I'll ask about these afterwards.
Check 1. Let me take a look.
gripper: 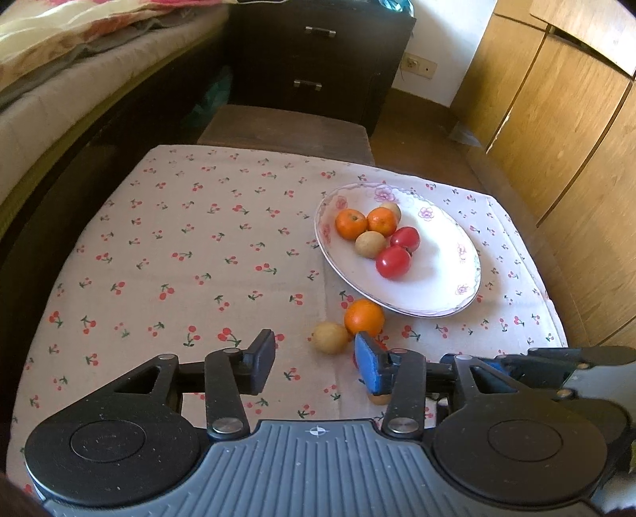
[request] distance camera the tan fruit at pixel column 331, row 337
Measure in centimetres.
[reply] 22 centimetres
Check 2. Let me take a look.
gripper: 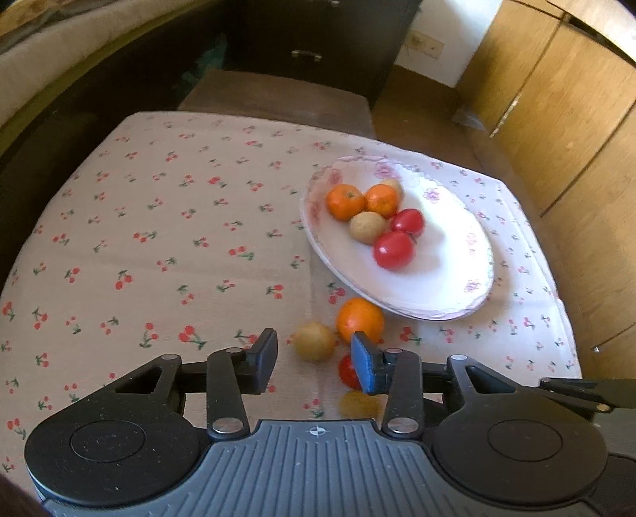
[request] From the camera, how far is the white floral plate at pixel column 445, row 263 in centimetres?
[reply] 27 centimetres
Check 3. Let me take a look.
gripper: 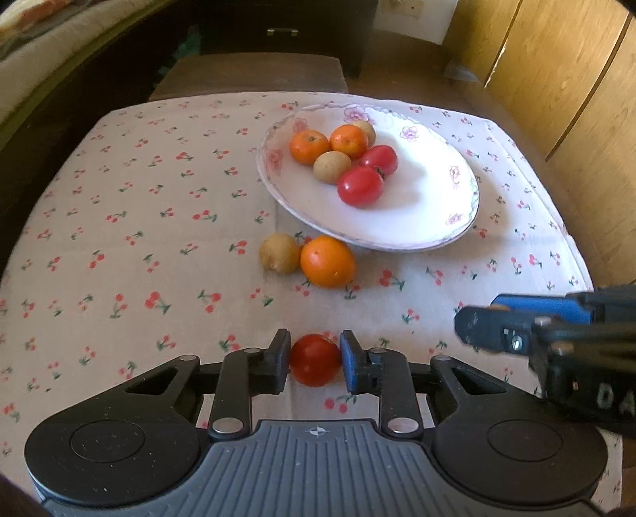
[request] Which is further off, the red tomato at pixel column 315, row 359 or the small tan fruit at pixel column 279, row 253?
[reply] the small tan fruit
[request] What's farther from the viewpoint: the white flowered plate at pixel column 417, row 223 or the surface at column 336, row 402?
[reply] the white flowered plate at pixel column 417, row 223
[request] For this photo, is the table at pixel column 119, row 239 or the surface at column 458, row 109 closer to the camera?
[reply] the table at pixel column 119, row 239
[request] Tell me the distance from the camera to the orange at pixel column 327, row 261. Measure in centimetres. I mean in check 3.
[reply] 18 centimetres
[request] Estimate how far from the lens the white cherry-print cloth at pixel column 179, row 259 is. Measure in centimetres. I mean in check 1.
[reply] 25 centimetres
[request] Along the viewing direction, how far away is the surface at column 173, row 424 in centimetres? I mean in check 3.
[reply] 6 centimetres
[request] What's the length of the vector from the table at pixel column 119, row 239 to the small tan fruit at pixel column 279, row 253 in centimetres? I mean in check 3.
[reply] 13 centimetres
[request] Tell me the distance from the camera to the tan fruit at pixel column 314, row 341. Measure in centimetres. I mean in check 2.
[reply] 18 centimetres
